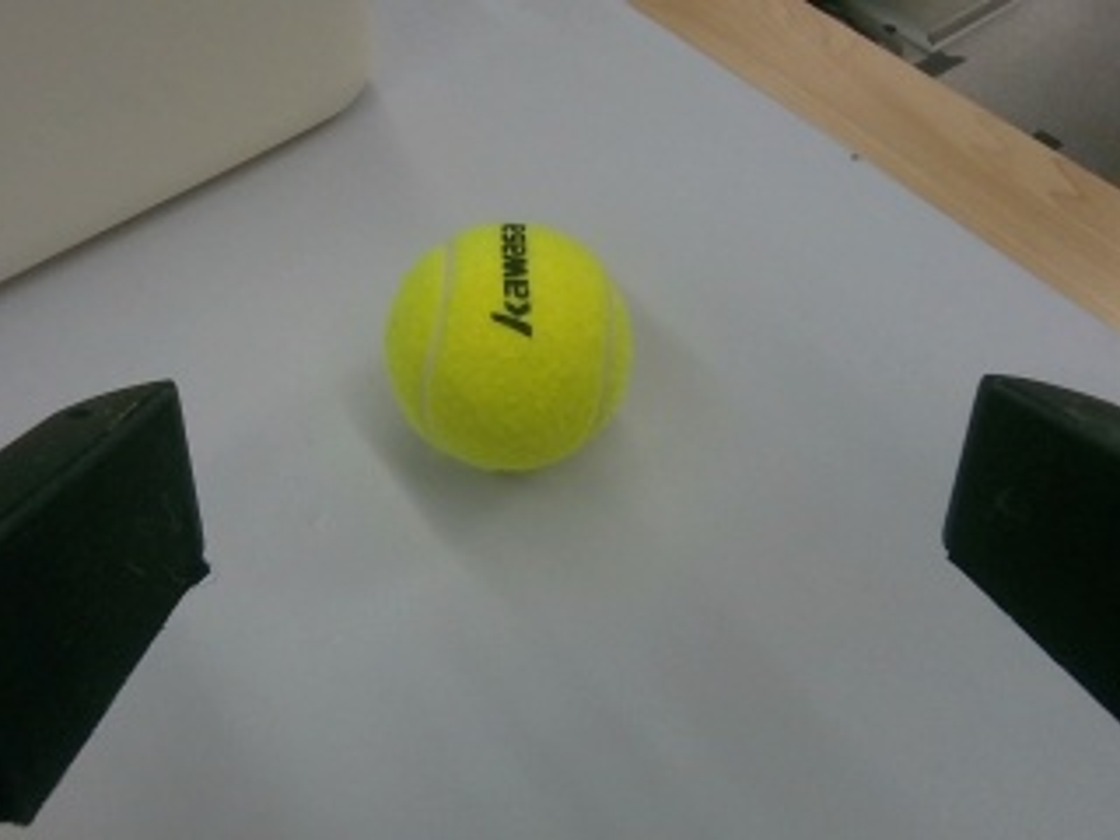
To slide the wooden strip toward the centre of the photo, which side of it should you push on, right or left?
right

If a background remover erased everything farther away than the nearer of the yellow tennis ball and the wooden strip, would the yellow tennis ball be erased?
no

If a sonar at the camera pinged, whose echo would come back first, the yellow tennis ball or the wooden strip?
the yellow tennis ball

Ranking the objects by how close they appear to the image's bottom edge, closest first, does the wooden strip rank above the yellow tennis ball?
no

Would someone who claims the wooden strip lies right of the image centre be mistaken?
no

